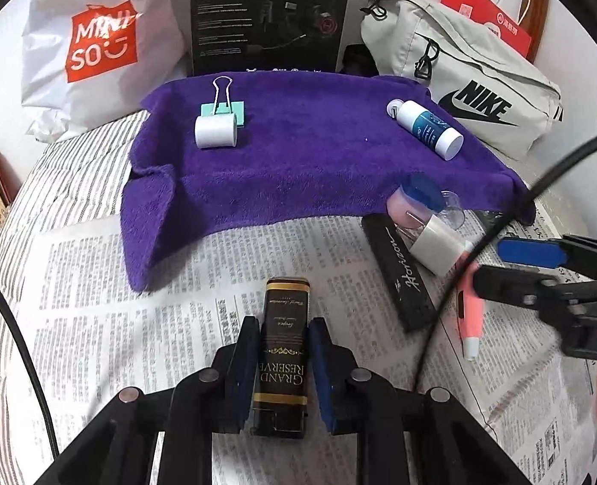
Please determine whether the spot at (395, 265) is closer to the camera than the spot at (290, 408).
Answer:
No.
What distance is there between the spot at (412, 172) and the spot at (395, 265)?
Answer:
6.3 centimeters.
For this photo, is the spot at (153, 164) or the spot at (129, 73) closer to the camera?
Answer:
The spot at (153, 164).
Estimate the distance that separates the spot at (412, 371) and the spot at (129, 73).
Answer:
36.5 centimeters.
Which is the closer of the two, the spot at (471, 218) or the spot at (412, 371)?
Answer:
The spot at (412, 371).
How far does the camera sit from the spot at (412, 172)?
Answer:
15.6 centimeters.
Give the 3D distance separating the spot at (153, 164) and the spot at (471, 218).
Answer:
25.4 centimeters.
